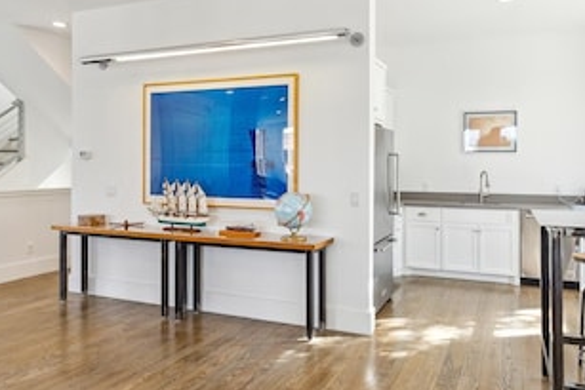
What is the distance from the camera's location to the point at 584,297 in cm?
339

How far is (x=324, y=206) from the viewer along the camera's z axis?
14.1 feet

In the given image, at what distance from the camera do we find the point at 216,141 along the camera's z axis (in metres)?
4.71

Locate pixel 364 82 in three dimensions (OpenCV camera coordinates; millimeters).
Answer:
(581, -898, 4064)

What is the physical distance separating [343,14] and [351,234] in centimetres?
177

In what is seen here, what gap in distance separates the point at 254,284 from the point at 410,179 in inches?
117

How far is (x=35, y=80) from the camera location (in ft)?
21.7

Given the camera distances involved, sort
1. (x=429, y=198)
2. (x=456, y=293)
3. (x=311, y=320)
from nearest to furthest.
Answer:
(x=311, y=320)
(x=456, y=293)
(x=429, y=198)

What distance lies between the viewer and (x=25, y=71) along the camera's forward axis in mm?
6532

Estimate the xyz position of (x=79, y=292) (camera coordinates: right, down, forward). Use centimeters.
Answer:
(-213, 96, 537)

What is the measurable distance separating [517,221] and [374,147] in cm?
222

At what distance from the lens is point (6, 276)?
5.91 meters

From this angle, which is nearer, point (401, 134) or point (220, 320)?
point (220, 320)

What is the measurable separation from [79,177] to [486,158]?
4.66m

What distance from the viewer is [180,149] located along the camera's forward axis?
4.88 m

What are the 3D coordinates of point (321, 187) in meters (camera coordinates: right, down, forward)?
(0.25, -0.07, 4.30)

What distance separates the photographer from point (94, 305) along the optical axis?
4.91m

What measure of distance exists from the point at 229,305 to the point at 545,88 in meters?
4.39

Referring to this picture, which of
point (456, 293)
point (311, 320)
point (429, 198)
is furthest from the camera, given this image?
point (429, 198)

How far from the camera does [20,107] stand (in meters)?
7.14

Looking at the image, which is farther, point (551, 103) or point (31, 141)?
point (31, 141)

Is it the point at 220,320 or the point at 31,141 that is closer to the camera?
the point at 220,320

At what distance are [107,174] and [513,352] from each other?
13.1 ft
